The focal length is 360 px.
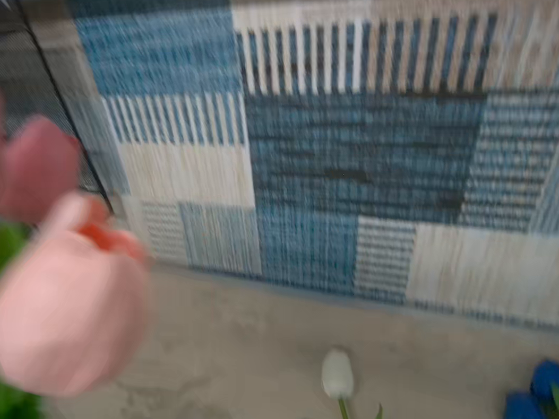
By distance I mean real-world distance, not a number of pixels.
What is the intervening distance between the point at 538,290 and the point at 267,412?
0.345 meters

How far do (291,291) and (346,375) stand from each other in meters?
0.178

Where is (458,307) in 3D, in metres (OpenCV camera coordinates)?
(0.234, 0.124, 0.481)

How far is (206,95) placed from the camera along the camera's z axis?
45.3 cm

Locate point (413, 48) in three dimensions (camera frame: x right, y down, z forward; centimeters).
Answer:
(12.5, -14.1, 36.7)

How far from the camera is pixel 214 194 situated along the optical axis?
519 mm

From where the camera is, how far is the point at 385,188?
44.1cm

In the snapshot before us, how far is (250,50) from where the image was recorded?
411 mm

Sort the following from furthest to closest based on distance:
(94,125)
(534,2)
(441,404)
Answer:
(94,125), (441,404), (534,2)

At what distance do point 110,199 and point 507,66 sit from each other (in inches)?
21.59

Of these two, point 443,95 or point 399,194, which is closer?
point 443,95

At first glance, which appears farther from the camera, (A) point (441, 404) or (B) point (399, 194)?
(B) point (399, 194)

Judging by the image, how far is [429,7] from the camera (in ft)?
1.139

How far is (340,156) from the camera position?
43.9 centimetres

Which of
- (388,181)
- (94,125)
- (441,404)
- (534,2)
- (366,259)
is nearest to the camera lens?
(534,2)

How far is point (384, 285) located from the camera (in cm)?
50.2

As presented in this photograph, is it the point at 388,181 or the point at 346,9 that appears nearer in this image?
the point at 346,9

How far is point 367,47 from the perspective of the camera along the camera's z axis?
1.238ft

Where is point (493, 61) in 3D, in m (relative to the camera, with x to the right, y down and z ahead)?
(0.192, -0.123, 0.354)

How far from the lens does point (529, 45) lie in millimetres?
341

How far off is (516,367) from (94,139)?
61.4 centimetres

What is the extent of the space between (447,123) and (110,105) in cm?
42.5

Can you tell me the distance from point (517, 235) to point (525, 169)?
7.4 cm
